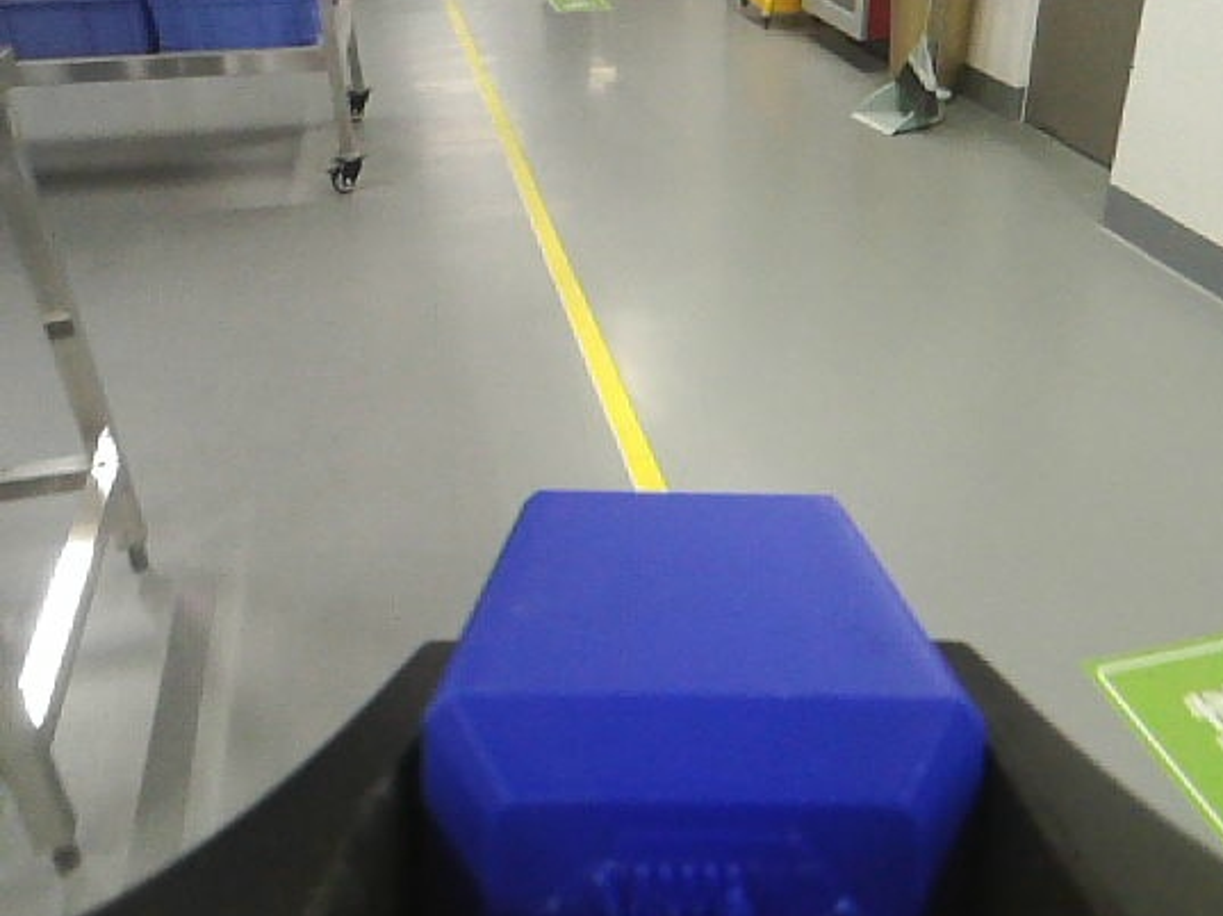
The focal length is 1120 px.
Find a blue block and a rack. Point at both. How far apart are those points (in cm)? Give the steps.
Blue block: at (700, 723), depth: about 9.0 cm
Rack: at (108, 513), depth: about 156.0 cm
Difference in the image plane: about 82.8 cm
Depth difference = 156.0 - 9.0 = 147.0 cm
Distance = sqrt(difference in the image plane^2 + depth difference^2) = sqrt(82.8^2 + 147.0^2) = 168.7 cm
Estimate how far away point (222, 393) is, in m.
2.181
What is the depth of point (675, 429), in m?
2.064
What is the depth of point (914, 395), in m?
2.176
